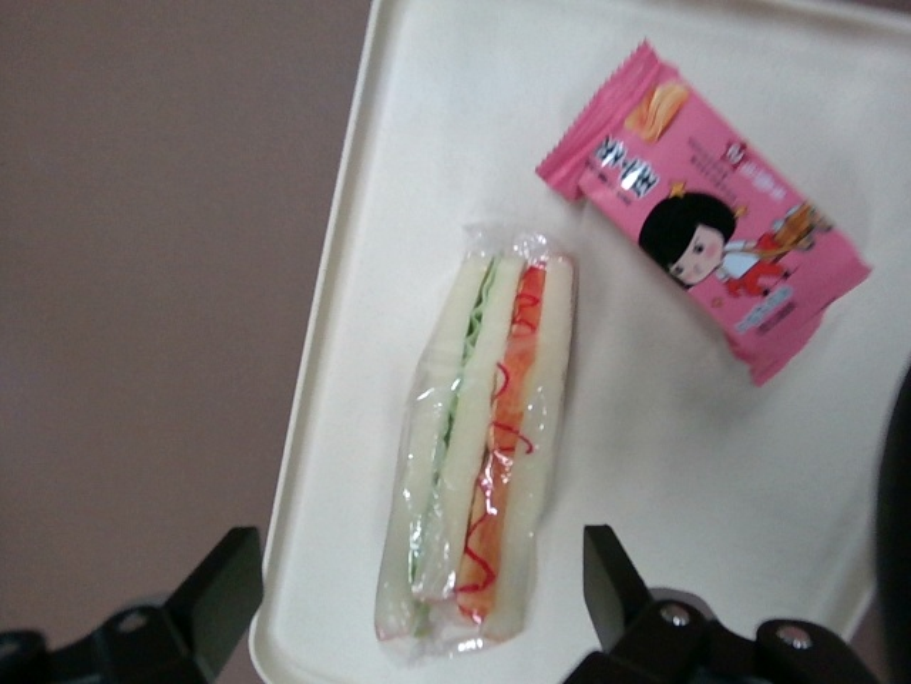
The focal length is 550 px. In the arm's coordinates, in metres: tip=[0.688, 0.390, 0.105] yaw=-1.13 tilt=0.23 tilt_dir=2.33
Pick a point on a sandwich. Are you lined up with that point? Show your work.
Sandwich: at (480, 443)
Where the gripper would land: (472, 447)
Error right in the image: about 0.003 m
Error up in the image: about 0.001 m
Image right, in the arm's axes = (cos(yaw), sin(yaw)) = (cos(-1.13), sin(-1.13)) = (0.427, -0.904)
Image up, in the arm's axes = (-sin(yaw), cos(yaw)) = (0.904, 0.427)
Move = error right * image right + error up * image up = 0.003 * (0.427, -0.904) + 0.001 * (0.904, 0.427) = (0.002, -0.002) m
Target = tip + move = (0.688, 0.390) + (0.002, -0.002) = (0.690, 0.388) m
Length of the move = sqrt(0.002^2 + (-0.002)^2) = 0.003 m
Lined up (within 0.02 m)? 0.003 < 0.02, so yes
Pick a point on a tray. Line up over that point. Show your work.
Tray: at (668, 470)
Where the gripper would land: (472, 447)
Error right in the image: about 0.080 m
Error up in the image: about -0.023 m
Image right, in the arm's axes = (cos(yaw), sin(yaw)) = (cos(-1.13), sin(-1.13)) = (0.427, -0.904)
Image up, in the arm's axes = (-sin(yaw), cos(yaw)) = (0.904, 0.427)
Move = error right * image right + error up * image up = 0.080 * (0.427, -0.904) + (-0.023) * (0.904, 0.427) = (0.013, -0.082) m
Target = tip + move = (0.688, 0.390) + (0.013, -0.082) = (0.701, 0.308) m
Length of the move = sqrt(0.013^2 + (-0.082)^2) = 0.083 m
Lined up before moving (within 0.02 m)? 0.083 >= 0.02, so no
